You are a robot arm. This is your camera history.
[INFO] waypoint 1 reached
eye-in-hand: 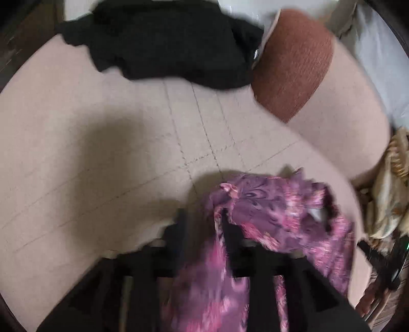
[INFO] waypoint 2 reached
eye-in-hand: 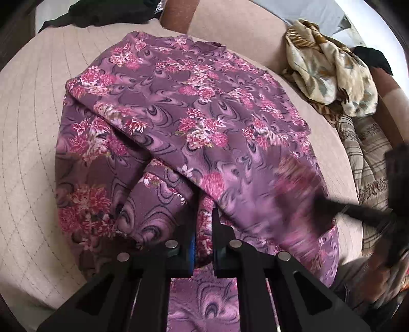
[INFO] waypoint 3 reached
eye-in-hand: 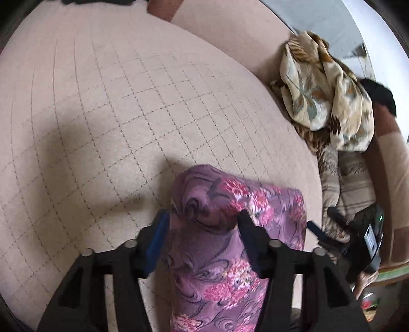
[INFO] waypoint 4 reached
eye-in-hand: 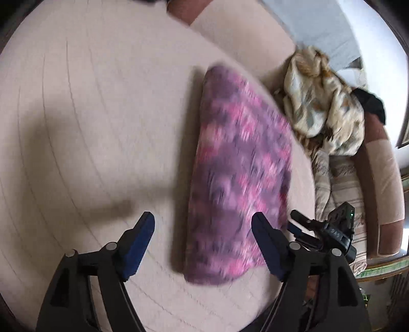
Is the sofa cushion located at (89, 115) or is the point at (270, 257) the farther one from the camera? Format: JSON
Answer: {"answer": "sofa cushion located at (89, 115)"}
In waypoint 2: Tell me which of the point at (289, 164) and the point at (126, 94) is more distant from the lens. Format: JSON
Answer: {"answer": "point at (289, 164)"}
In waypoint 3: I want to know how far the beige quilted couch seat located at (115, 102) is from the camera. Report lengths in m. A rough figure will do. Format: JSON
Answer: {"answer_m": 0.16}
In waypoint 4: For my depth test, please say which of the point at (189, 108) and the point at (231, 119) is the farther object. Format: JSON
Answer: {"answer": "point at (189, 108)"}
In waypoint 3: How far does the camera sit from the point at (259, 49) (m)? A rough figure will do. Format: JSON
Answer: {"answer_m": 0.34}
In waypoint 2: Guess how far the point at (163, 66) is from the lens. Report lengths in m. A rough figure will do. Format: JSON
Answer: {"answer_m": 0.20}
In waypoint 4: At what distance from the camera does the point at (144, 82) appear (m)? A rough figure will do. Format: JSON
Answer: {"answer_m": 0.17}
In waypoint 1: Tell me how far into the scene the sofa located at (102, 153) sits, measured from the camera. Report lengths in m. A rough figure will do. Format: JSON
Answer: {"answer_m": 0.12}
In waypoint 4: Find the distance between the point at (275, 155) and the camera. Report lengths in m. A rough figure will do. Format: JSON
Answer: {"answer_m": 0.25}
